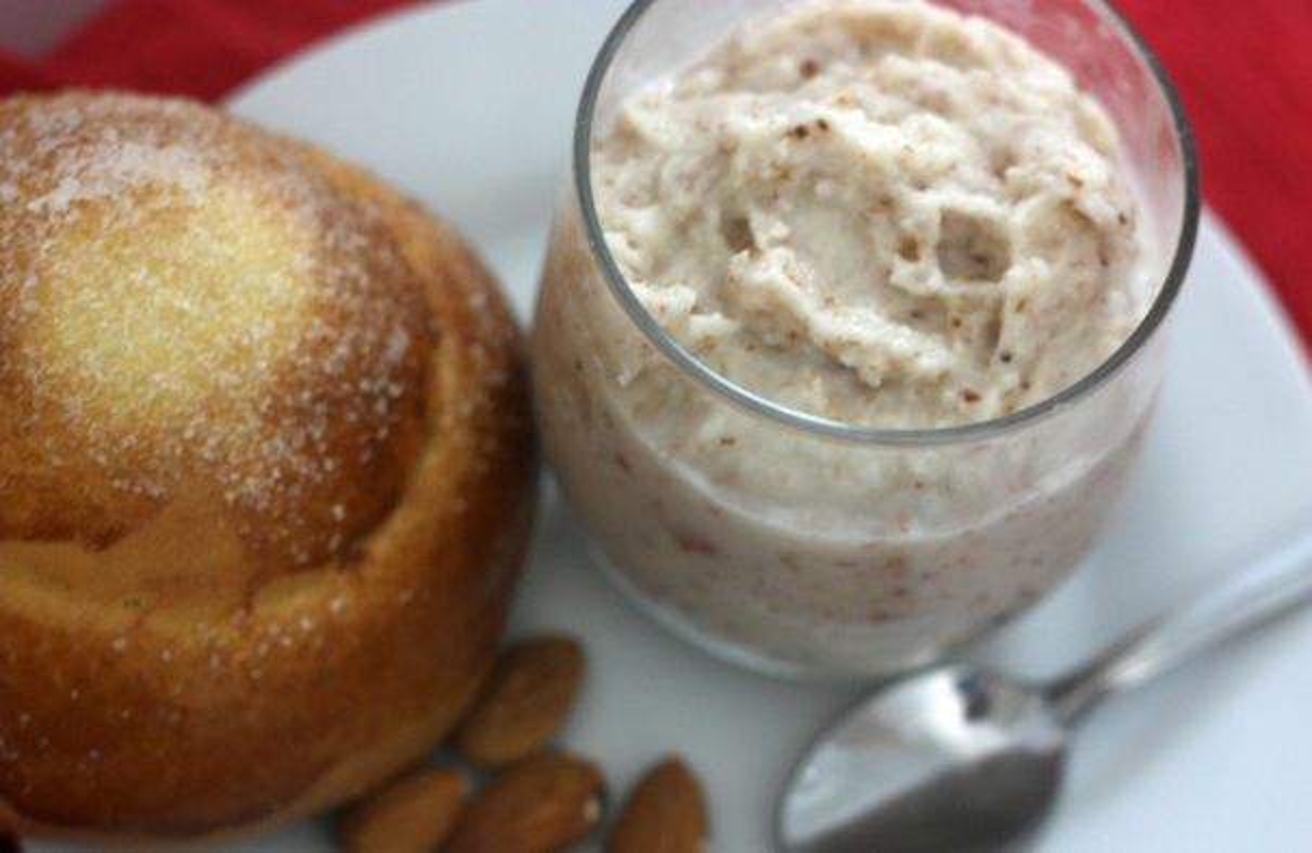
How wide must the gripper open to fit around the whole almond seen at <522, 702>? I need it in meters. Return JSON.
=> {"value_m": 0.011}
